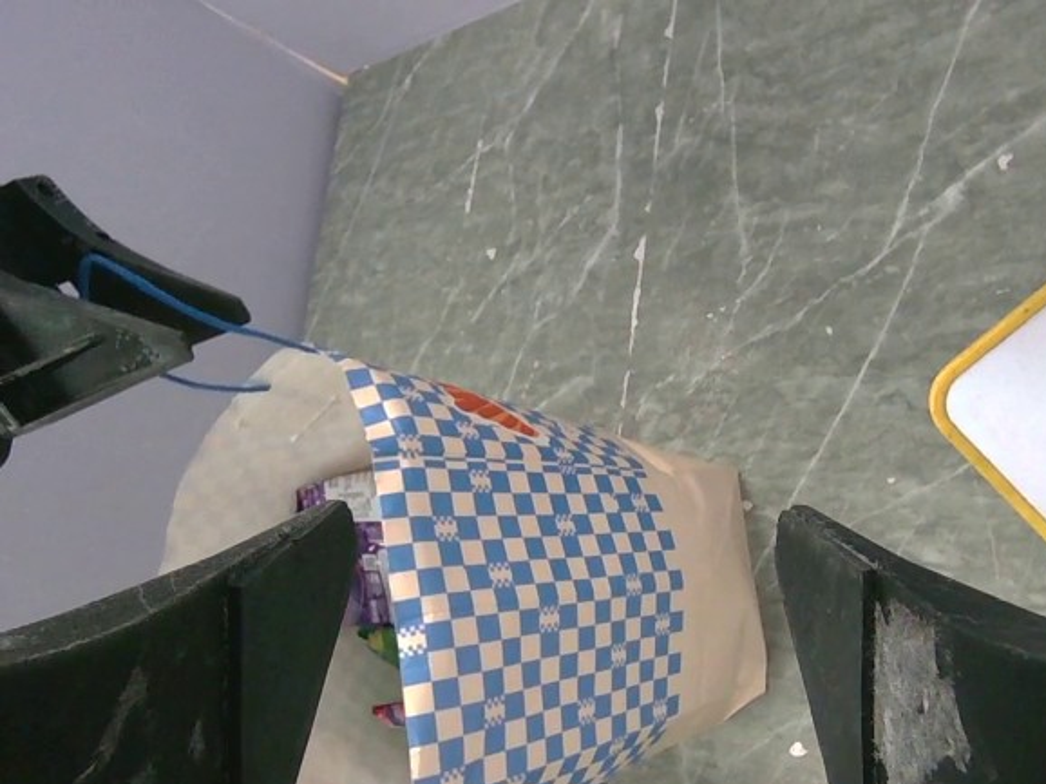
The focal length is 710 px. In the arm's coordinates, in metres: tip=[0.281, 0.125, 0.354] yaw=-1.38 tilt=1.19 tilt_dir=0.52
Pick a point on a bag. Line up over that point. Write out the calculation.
Bag: at (523, 578)
Spot straight below the gripper: (946, 548)
Offset right in the image ≈ -0.133 m
Offset up in the image ≈ -0.017 m
Image right, in the arm's axes = (cos(yaw), sin(yaw)) = (cos(-1.38), sin(-1.38)) = (0.190, -0.982)
Image up, in the arm's axes = (-sin(yaw), cos(yaw)) = (0.982, 0.190)
Move = offset right × image right + offset up × image up = -0.133 × (0.190, -0.982) + (-0.017) × (0.982, 0.190) = (-0.042, 0.127) m
Goal = tip + move = (0.281, 0.125) + (-0.042, 0.127) = (0.239, 0.252) m
Length of the move = √((-0.042)² + 0.127²) = 0.134 m
Already lined up (within 0.02 m)? 0.134 ≥ 0.02, so no
